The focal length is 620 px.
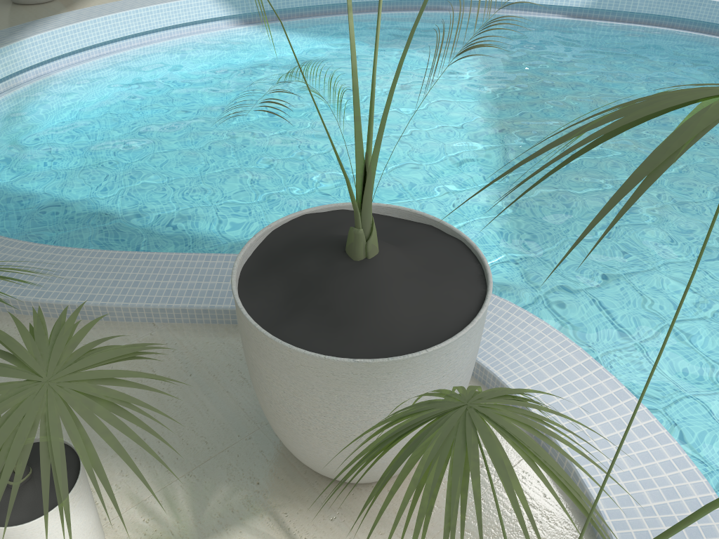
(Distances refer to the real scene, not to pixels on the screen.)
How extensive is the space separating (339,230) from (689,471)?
1216mm

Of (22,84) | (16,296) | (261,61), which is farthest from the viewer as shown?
(261,61)

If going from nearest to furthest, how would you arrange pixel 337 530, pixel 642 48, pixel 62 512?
pixel 62 512 < pixel 337 530 < pixel 642 48

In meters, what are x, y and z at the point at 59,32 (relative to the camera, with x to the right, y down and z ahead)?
(-2.45, -1.93, 5.08)

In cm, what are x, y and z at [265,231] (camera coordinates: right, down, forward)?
(-26, -11, 173)

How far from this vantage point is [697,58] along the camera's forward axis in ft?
18.8

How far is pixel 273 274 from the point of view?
157 cm

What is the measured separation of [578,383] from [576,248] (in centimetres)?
137

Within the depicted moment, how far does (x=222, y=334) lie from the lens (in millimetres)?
2328

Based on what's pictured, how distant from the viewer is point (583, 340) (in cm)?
270

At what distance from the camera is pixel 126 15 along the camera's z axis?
552 centimetres

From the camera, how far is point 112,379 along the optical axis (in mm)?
1117

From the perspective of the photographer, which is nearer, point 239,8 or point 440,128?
point 440,128

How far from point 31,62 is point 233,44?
1.75 metres

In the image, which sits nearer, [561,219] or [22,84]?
[561,219]

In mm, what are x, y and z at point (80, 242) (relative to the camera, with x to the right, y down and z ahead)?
(-1452, -141, 3240)

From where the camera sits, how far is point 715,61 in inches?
223

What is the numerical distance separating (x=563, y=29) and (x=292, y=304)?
5953mm

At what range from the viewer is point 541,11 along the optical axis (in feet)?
22.3

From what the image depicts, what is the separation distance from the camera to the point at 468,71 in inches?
211

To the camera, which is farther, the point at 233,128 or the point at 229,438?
the point at 233,128

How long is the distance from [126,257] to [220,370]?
729mm

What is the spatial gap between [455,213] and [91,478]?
2754 millimetres
